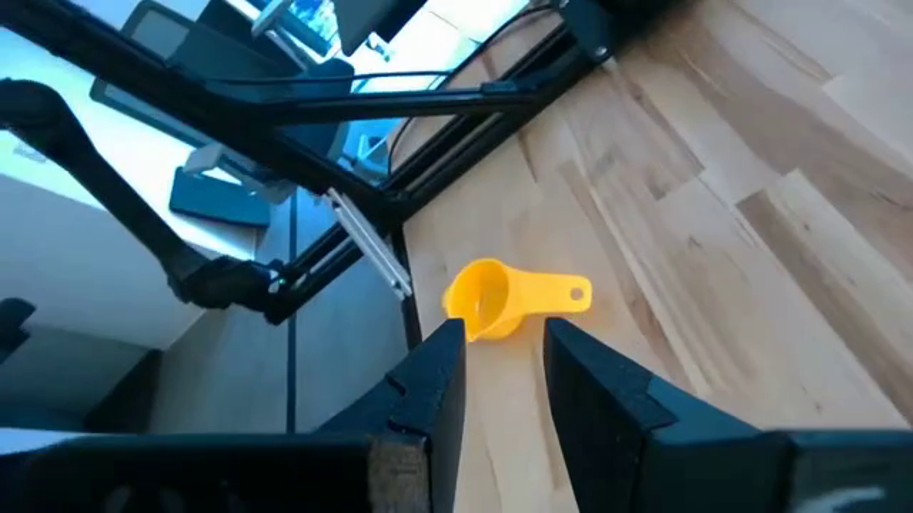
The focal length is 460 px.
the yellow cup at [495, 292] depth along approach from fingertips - 296 millimetres.
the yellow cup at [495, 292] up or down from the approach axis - Down.
